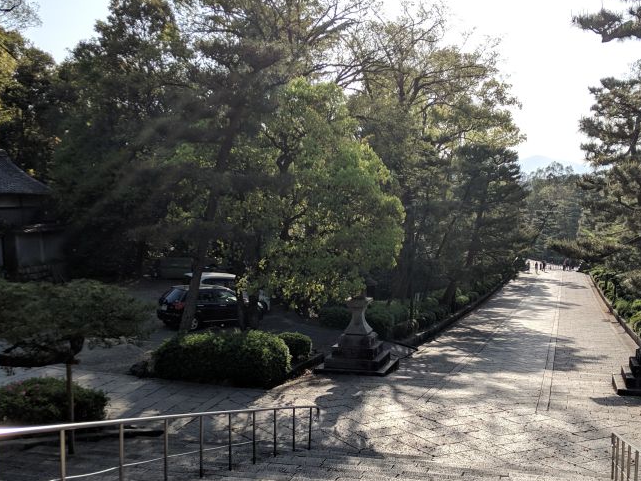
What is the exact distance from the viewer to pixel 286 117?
18.3m

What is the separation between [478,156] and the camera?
102 ft

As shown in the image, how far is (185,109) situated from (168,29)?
7.43 m

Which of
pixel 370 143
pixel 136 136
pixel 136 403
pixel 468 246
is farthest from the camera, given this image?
pixel 468 246

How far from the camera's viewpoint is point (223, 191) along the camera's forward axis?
16.7 metres

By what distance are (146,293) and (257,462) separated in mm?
20676

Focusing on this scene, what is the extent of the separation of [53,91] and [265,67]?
22291 mm

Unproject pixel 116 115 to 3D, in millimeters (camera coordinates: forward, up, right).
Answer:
(28997, 5003, -8164)

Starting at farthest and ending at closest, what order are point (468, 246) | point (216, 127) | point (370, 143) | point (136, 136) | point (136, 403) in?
1. point (468, 246)
2. point (370, 143)
3. point (136, 136)
4. point (216, 127)
5. point (136, 403)

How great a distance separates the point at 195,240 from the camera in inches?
671

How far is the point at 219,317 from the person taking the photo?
852 inches

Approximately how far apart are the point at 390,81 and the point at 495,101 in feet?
17.5

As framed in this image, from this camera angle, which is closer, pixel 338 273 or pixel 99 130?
pixel 338 273

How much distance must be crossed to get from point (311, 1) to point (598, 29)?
562 inches

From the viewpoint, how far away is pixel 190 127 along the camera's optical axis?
54.1ft

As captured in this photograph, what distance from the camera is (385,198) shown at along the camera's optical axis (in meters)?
19.2

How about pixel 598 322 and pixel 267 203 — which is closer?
pixel 267 203

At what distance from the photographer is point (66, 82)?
33.8m

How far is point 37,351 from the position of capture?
966 centimetres

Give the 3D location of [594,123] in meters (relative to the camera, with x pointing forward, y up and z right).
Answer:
(23.44, 3.97, 9.30)

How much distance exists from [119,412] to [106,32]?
21951 millimetres

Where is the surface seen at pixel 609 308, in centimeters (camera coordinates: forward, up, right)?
(3790, -376, 1605)

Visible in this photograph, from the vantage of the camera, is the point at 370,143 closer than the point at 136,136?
No
